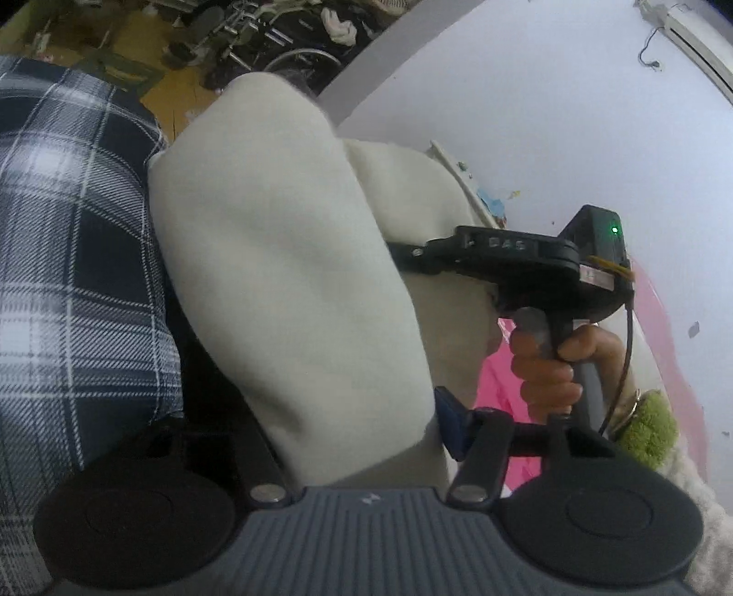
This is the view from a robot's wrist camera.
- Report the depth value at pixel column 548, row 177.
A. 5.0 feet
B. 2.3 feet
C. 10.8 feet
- A.
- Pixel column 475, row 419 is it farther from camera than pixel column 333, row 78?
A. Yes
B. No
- B.
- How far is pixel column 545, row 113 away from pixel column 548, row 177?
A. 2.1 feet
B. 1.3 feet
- B.
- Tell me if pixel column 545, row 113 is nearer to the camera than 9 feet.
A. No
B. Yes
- B.
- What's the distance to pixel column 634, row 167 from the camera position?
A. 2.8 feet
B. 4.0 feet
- B.
